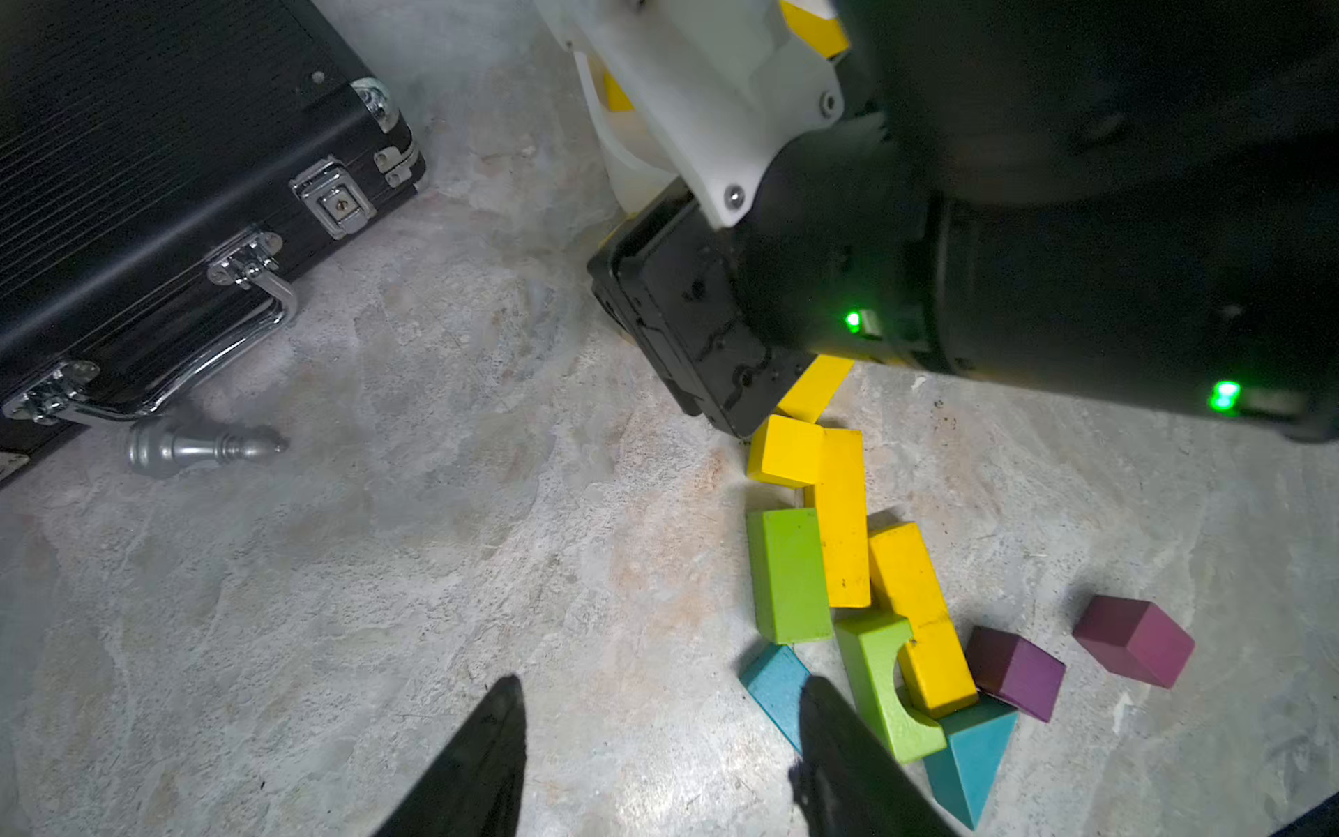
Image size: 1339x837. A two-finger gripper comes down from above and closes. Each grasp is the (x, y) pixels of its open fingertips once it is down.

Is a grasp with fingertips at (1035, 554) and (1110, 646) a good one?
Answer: No

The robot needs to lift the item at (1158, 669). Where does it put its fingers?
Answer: [[1083, 684], [1145, 589]]

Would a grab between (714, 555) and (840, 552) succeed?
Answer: Yes

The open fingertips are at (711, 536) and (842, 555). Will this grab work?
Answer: Yes

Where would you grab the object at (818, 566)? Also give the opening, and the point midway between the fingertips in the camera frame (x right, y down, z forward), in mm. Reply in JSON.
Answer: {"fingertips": [[718, 580], [843, 570]], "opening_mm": 70, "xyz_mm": [65, 75, 255]}

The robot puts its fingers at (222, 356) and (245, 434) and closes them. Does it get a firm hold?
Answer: No

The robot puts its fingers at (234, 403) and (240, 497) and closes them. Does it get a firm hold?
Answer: Yes

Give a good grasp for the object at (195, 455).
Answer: [[205, 403], [229, 483]]

